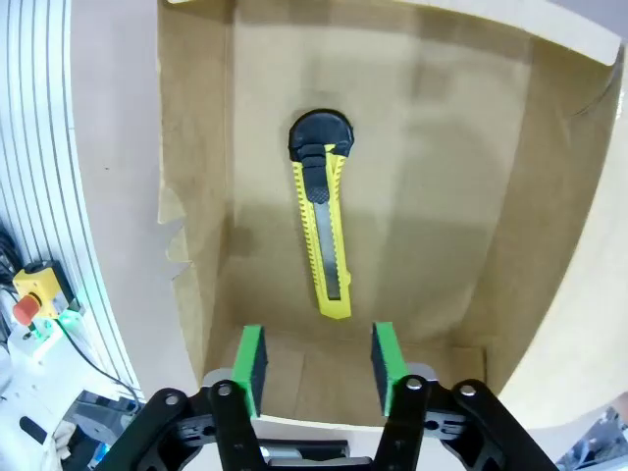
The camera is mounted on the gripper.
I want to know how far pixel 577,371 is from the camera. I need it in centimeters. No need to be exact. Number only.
17

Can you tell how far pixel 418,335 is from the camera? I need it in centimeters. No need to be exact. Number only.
27

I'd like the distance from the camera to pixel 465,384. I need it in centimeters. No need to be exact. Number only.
10

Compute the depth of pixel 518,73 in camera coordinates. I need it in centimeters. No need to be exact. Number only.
17

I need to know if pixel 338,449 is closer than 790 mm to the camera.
Yes.

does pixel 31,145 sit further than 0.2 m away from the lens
Yes.

